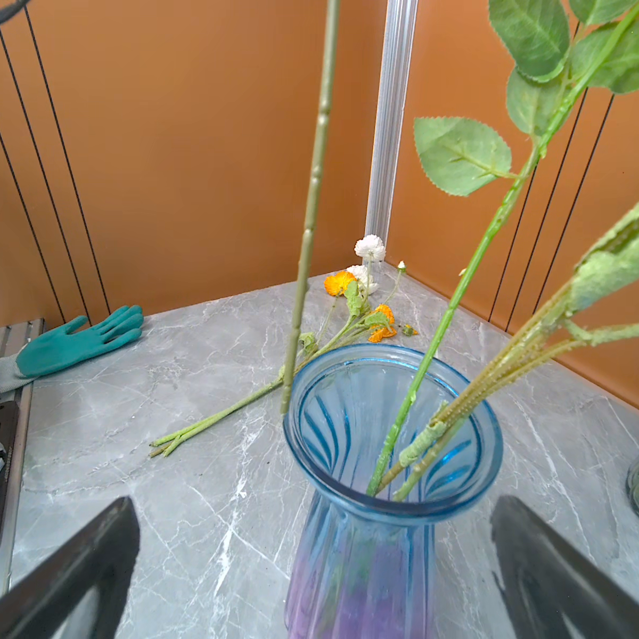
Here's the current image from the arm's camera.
Would lining up on the vase @ (360, 587) mean heading right? Yes or no? yes
Work out whether, in its camera frame, the gripper shifts up or down to point straight at the vase @ (360, 587). down
By how much should the gripper move forward to bring its tips level with the vase @ (360, 587) (inches)? approximately 1.7 in
